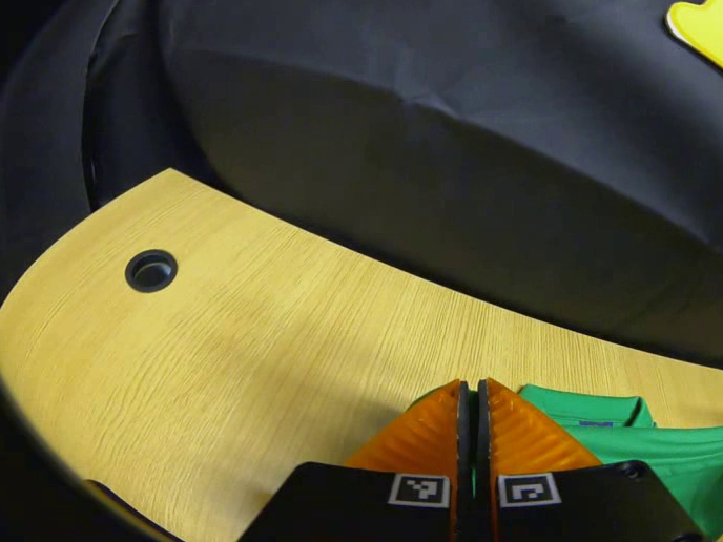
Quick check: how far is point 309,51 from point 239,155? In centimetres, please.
My estimate is 15 cm.
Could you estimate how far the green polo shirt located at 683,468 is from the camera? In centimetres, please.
The camera is 14 cm from the green polo shirt located at 683,468.
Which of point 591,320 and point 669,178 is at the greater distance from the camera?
Probably point 591,320.
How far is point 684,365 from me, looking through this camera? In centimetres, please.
Roughly 27 cm.
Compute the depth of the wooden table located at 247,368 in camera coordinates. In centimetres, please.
It's 23 cm away.
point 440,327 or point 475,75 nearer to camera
The nearer one is point 475,75.
